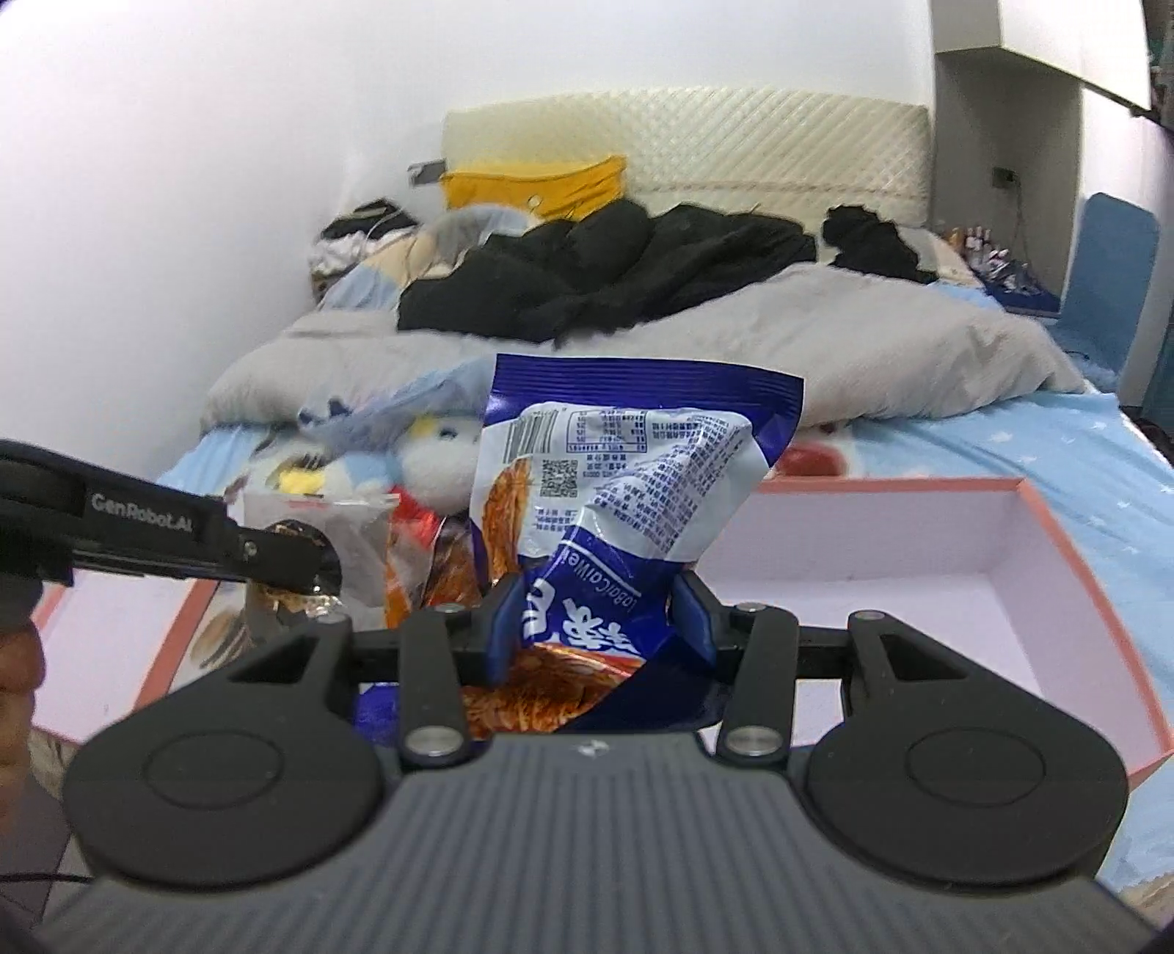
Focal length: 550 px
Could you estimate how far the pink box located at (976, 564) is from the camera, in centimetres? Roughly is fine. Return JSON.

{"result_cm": 44}

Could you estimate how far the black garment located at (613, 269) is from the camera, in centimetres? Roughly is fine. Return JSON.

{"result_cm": 90}

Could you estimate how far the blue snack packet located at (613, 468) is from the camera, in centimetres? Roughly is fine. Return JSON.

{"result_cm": 15}

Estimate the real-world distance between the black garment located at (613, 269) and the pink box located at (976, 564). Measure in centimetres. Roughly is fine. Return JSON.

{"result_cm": 72}

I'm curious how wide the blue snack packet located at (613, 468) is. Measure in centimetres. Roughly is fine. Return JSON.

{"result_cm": 8}

